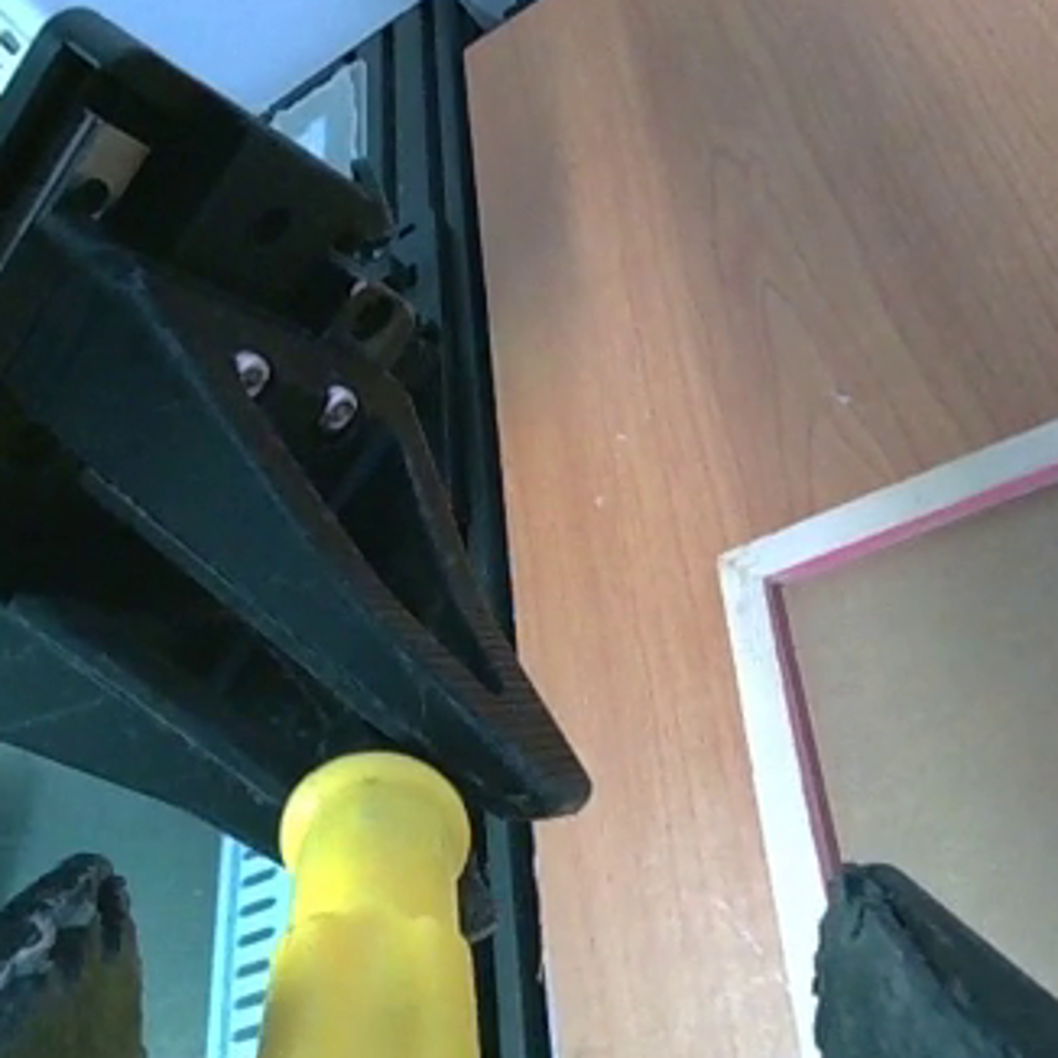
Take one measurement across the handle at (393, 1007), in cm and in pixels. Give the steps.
True size ≈ 1.6 cm
Edges: (264, 1007), (475, 1007)
Size in the image = 475 - 264 = 211 px
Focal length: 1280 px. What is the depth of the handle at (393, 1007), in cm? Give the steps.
Depth = focal length · true size / size in the image = 1280 · 1.6 / 211 = 9.7 cm
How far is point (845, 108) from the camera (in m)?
0.492
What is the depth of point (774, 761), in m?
0.360
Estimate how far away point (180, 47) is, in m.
0.791
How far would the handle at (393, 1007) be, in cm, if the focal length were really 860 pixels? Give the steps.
Depth = focal length · true size / size in the image = 860 · 1.6 / 211 = 6.5 cm
